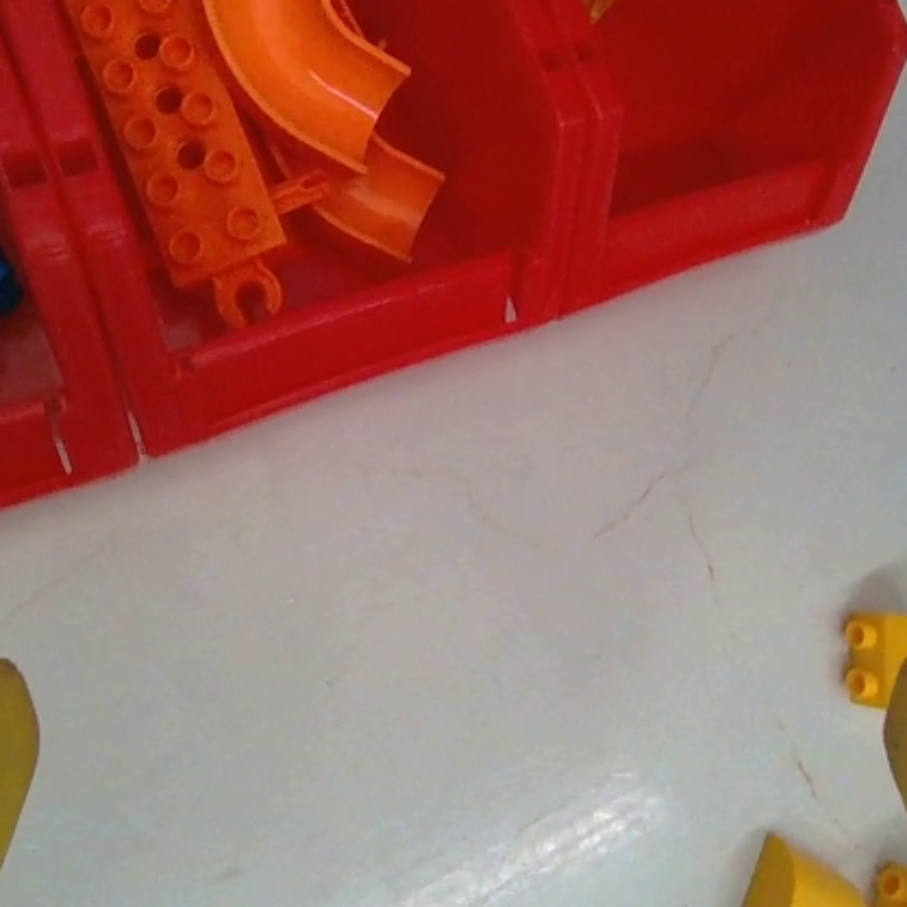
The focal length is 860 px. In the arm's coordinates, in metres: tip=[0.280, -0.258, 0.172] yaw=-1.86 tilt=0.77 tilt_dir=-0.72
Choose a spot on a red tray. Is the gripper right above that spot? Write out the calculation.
Red tray: pixel (338, 329)
Spot straight below the gripper: (253, 636)
Gap right in the image ~ 0.011 m
Gap up in the image ~ 0.073 m
Image right, in the arm's axes = (cos(yaw), sin(yaw)) = (cos(-1.86), sin(-1.86)) = (-0.285, -0.958)
Image up, in the arm's axes = (-sin(yaw), cos(yaw)) = (0.958, -0.285)
Move = gap right * image right + gap up * image up = 0.011 * (-0.285, -0.958) + 0.073 * (0.958, -0.285) = (0.067, -0.031) m
Goal = tip + move = (0.280, -0.258) + (0.067, -0.031) = (0.347, -0.289) m
Distance to move = sqrt(0.067**2 + (-0.031)**2) = 0.074 m
Lined up (within 0.02 m)? 0.074 >= 0.02, so no
